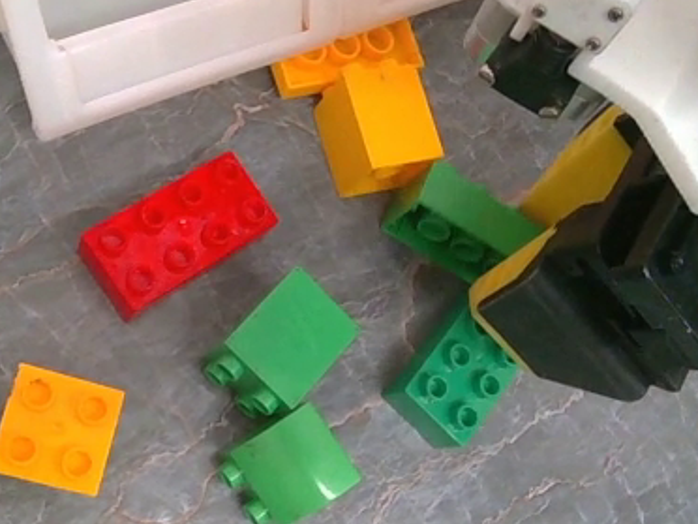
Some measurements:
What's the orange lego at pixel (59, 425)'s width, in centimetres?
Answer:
I'd say 3.1 cm.
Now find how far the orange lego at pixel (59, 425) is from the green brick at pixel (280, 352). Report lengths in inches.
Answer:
approx 3.0 in
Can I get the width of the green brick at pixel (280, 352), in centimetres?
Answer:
3.2 cm or so.
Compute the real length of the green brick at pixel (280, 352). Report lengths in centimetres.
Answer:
About 4.7 cm.
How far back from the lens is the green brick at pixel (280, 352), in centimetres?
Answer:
Roughly 24.4 cm.
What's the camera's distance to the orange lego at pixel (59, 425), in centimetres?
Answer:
Roughly 21.1 cm from the viewpoint.
